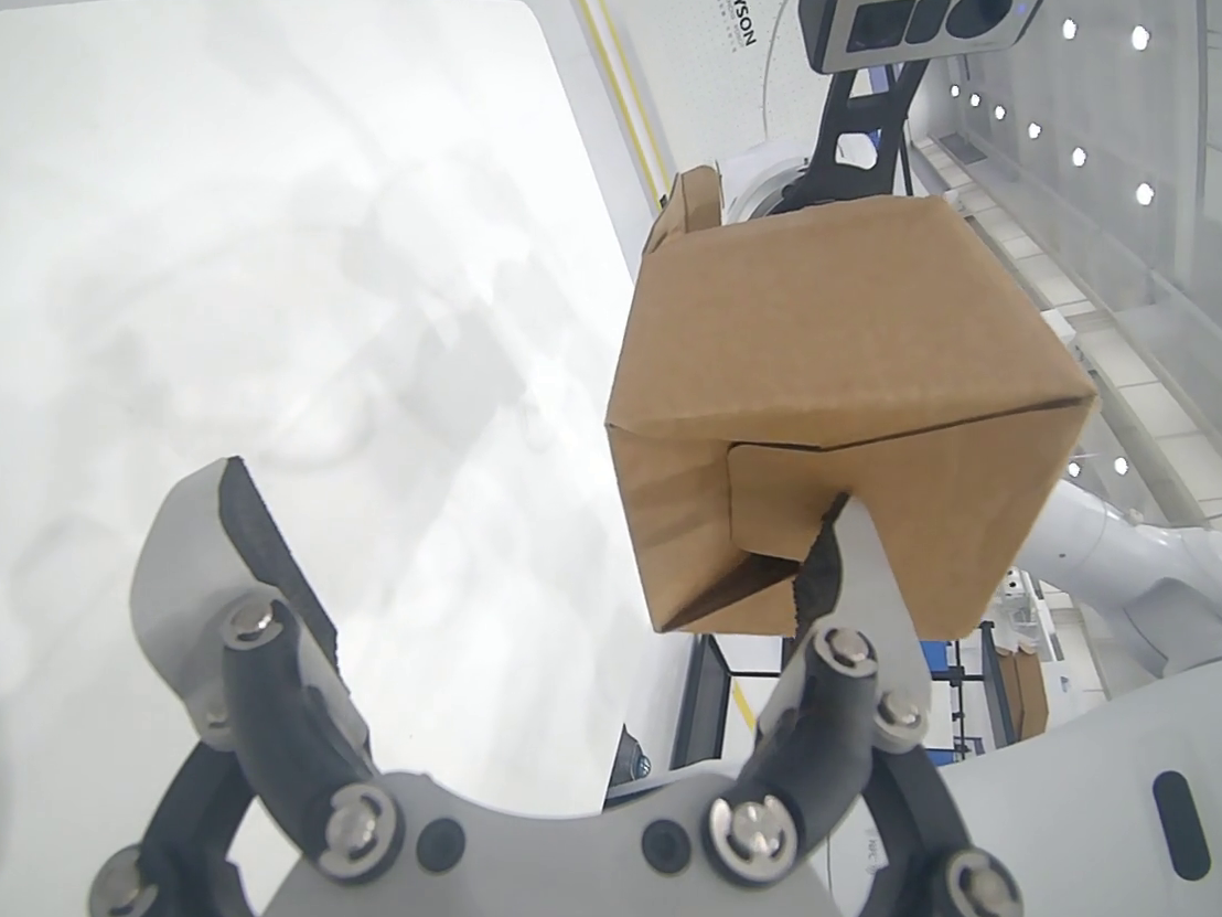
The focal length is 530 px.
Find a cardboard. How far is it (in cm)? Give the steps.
Pixel: (805, 356)
Endpoints: (612, 390), (1069, 449)
Apparent span = √((1069 - 612)² + (449 - 390)²) = 461 px
True span ≈ 8.4 cm
Depth = focal length · true span / apparent span = 530 · 8.4 / 461 = 9.7 cm
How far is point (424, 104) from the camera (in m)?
0.360
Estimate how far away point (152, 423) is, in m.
0.194
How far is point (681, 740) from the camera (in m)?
2.042
